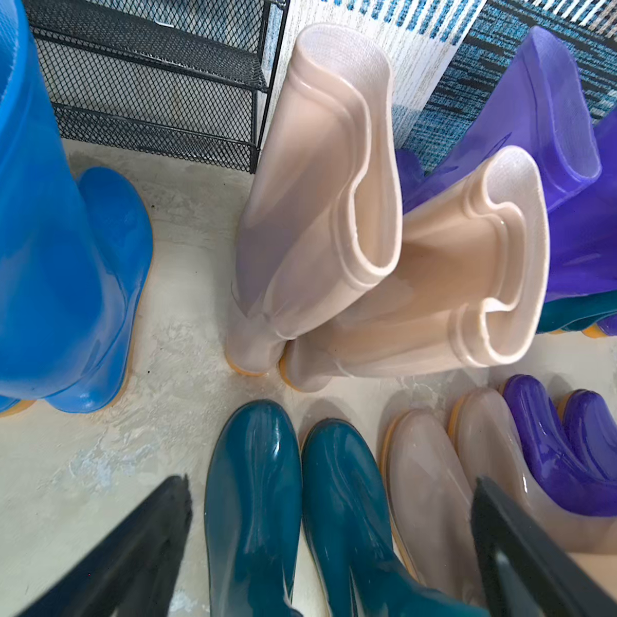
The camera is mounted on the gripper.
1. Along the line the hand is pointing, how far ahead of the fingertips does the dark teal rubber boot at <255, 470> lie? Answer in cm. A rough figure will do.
Around 14 cm.
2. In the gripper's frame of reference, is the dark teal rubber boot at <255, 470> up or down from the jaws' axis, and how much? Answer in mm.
Down 161 mm.
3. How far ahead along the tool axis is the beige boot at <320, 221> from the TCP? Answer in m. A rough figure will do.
Around 0.11 m.
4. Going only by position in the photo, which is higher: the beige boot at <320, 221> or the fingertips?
The beige boot at <320, 221>.
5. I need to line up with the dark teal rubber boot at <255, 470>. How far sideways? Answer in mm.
Left 65 mm.
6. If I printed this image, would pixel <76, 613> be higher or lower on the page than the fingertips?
Lower.
